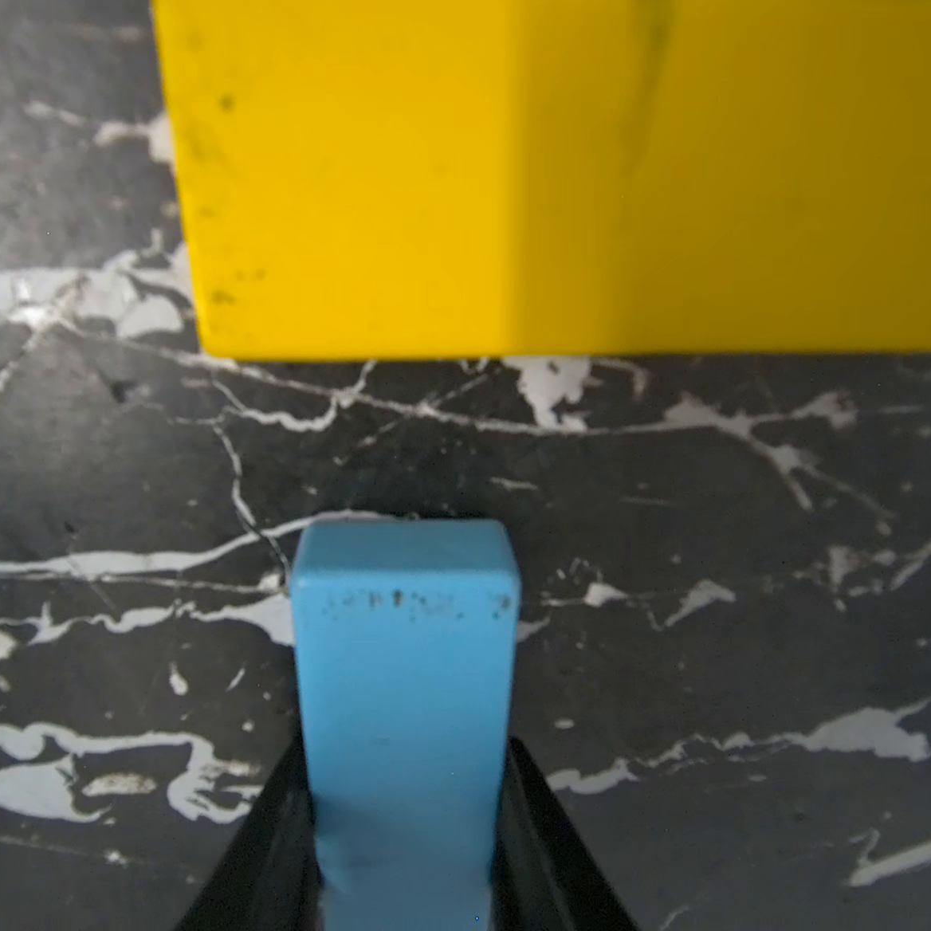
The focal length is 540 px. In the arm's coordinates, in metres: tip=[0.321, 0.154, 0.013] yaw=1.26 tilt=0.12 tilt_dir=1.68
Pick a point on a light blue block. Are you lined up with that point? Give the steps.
Light blue block: at (402, 678)
Where the gripper would land: (412, 764)
Offset right in the image: about -0.003 m
Offset up in the image: about 0.033 m
Image right, in the arm's axes = (cos(yaw), sin(yaw)) = (cos(1.26), sin(1.26)) = (0.306, 0.952)
Image up, in the arm's axes = (-sin(yaw), cos(yaw)) = (-0.952, 0.306)
Move = offset right * image right + offset up * image up = -0.003 * (0.306, 0.952) + 0.033 * (-0.952, 0.306) = (-0.032, 0.007) m
Target = tip + move = (0.321, 0.154) + (-0.032, 0.007) = (0.289, 0.161) m
Distance to move = sqrt((-0.032)^2 + 0.007^2) = 0.033 m
Lined up (within 0.02 m)? 0.033 >= 0.02, so no
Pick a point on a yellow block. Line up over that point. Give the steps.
Yellow block: at (616, 164)
Where the gripper would land: (412, 764)
Offset right in the image: about 0.017 m
Offset up in the image: about 0.088 m
Image right, in the arm's axes = (cos(yaw), sin(yaw)) = (cos(1.26), sin(1.26)) = (0.306, 0.952)
Image up, in the arm's axes = (-sin(yaw), cos(yaw)) = (-0.952, 0.306)
Move = offset right * image right + offset up * image up = 0.017 * (0.306, 0.952) + 0.088 * (-0.952, 0.306) = (-0.079, 0.043) m
Target = tip + move = (0.321, 0.154) + (-0.079, 0.043) = (0.242, 0.197) m
Distance to move = sqrt((-0.079)^2 + 0.043^2) = 0.090 m
Lined up to begin with (within 0.02 m)? 0.090 >= 0.02, so no
